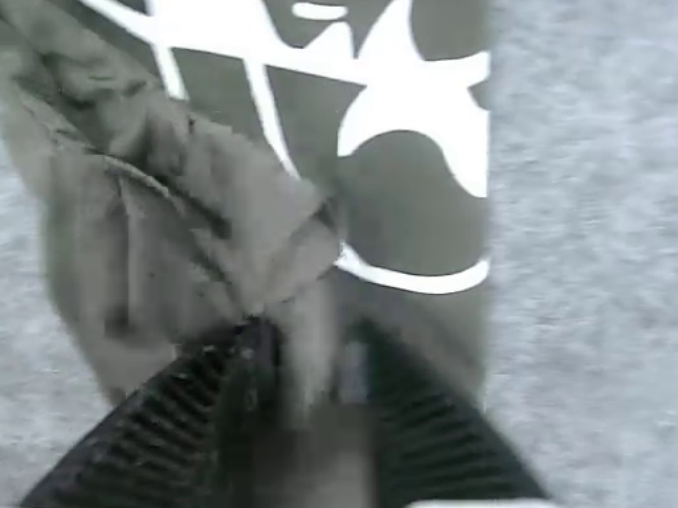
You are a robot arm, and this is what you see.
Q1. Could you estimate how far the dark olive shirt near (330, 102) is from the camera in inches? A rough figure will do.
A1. 6 in

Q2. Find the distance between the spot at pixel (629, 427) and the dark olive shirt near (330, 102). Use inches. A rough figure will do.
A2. 5 in

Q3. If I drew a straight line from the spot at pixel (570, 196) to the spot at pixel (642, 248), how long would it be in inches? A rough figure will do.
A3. 1 in

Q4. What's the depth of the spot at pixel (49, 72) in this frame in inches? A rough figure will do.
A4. 5 in

